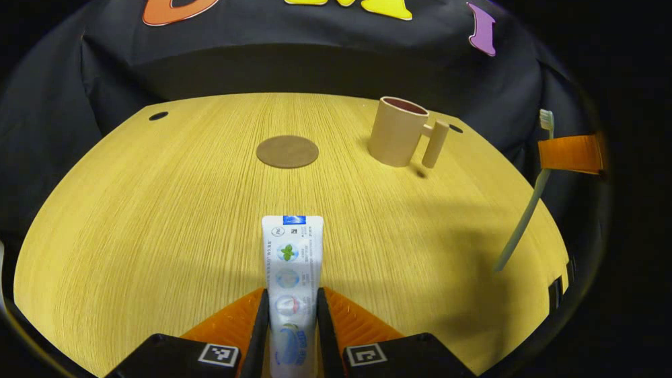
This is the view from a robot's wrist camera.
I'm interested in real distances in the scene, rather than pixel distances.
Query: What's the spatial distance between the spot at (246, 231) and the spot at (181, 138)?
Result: 10.1 inches
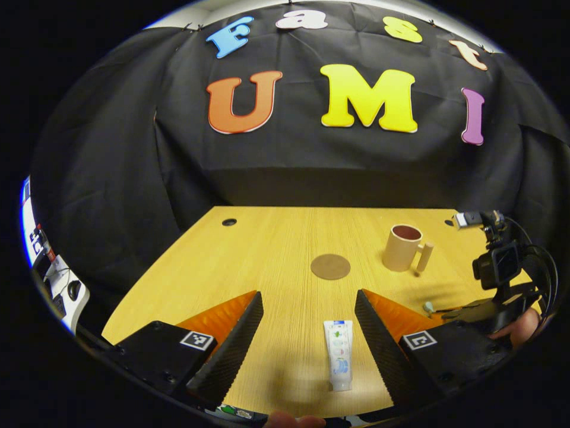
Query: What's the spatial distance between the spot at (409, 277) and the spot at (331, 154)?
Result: 19.4 inches
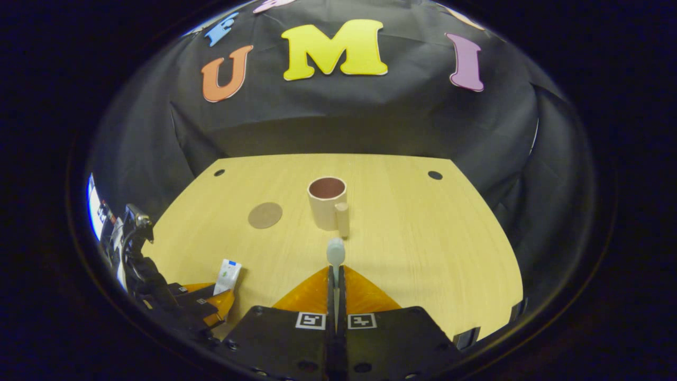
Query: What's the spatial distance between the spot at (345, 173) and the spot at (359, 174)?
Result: 1.8 inches
